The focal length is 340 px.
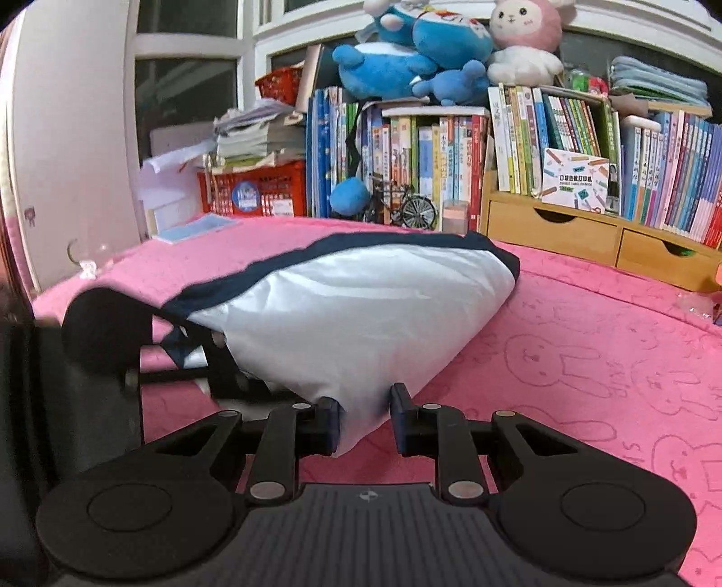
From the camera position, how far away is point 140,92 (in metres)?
0.561

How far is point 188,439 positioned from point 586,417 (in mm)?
245

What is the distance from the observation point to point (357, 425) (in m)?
0.130

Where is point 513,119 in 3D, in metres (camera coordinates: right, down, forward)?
(0.261, -0.347, 0.494)

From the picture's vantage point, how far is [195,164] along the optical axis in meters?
0.753

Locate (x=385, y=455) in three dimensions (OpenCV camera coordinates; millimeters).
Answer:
(11, 83, 188)

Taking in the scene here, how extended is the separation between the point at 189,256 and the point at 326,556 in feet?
1.952

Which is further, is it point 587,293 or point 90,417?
point 587,293

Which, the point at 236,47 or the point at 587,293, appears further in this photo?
the point at 236,47

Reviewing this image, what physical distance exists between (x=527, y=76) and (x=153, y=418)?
0.704 meters

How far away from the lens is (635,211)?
1.356 feet

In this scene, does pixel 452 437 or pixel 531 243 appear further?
pixel 531 243

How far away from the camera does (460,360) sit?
10.70 inches

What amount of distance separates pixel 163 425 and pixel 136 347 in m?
0.096

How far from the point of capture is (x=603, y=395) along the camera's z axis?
0.712 ft

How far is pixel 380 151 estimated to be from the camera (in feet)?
1.972

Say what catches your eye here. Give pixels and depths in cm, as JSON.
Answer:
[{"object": "red crate", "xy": [257, 189], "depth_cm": 71.1}, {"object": "crowded bookshelf", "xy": [451, 154], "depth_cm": 55.4}]

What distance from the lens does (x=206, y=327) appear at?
167 millimetres
